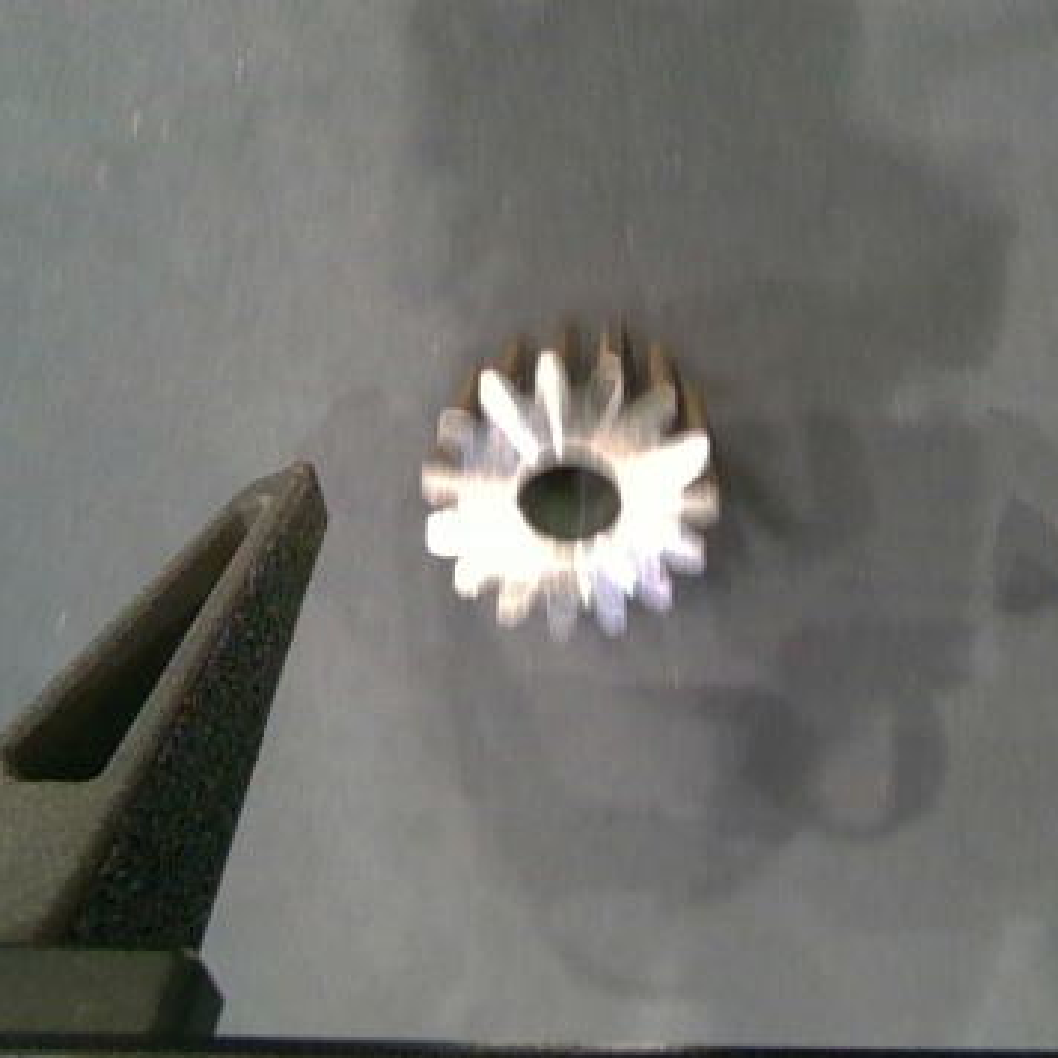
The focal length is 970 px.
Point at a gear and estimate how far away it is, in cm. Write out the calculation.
Location: (569, 485)
Opposite edges: (423, 492), (711, 475)
Size in the image = √((711 - 423)² + (492 - 475)²) = 289 px
Physical size ≈ 4.2 cm
Distance from the camera = focal length · physical size / size in the image = 970 · 4.2 / 289 = 14.1 cm
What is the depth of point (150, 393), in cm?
16.1
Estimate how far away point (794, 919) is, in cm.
21.3
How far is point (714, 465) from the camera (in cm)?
16.6
